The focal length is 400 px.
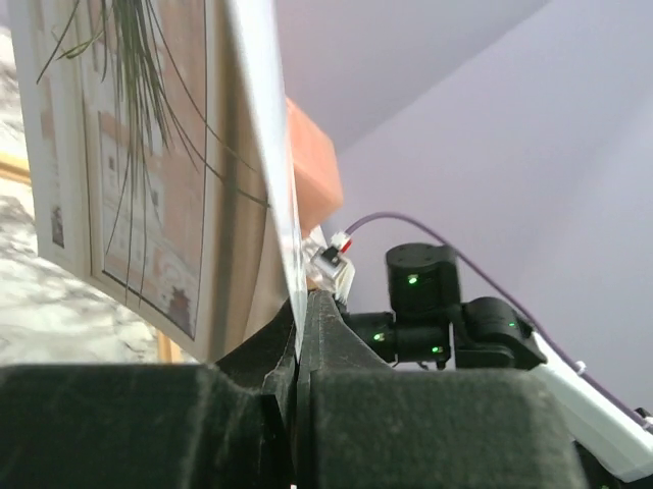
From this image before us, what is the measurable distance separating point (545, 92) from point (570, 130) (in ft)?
0.344

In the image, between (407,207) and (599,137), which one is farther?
(407,207)

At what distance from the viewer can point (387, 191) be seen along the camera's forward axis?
3.294ft

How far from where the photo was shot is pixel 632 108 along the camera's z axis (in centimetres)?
73.9

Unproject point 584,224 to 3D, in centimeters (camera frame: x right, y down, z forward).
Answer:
(48.4, -4.7, 75.1)

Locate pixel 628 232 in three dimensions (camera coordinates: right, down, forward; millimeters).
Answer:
(538, -30, 711)

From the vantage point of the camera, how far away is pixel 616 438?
0.403 meters

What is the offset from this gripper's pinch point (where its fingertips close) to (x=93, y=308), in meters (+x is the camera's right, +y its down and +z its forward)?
(-0.274, 0.051, 0.321)

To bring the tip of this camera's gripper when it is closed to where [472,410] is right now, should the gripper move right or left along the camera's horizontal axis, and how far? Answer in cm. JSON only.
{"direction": "right", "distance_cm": 1.8}

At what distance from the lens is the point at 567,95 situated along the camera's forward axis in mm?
803

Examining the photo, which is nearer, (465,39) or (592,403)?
(592,403)

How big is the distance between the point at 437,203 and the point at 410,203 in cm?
6.6

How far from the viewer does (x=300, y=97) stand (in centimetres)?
85.9

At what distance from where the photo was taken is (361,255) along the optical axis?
1.013 m

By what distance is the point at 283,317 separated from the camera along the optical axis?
0.365ft

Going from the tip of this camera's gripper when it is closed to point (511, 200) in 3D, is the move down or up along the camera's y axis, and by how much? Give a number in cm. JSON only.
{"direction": "up", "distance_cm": 12.2}

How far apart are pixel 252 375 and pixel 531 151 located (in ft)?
2.948

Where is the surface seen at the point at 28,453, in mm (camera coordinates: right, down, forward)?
(-22, 15, 29)

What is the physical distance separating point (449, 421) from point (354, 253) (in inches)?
39.12

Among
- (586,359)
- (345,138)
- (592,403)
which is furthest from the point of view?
(345,138)

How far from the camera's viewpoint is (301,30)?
0.710 meters

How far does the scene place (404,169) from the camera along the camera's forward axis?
0.985m

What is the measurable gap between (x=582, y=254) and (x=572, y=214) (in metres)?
0.079

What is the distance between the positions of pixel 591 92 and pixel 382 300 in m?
0.610

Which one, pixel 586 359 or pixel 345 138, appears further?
pixel 345 138

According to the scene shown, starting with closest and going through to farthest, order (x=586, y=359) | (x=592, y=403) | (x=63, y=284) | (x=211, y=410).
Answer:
1. (x=211, y=410)
2. (x=592, y=403)
3. (x=63, y=284)
4. (x=586, y=359)

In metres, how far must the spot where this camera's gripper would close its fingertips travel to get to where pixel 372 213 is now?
0.882
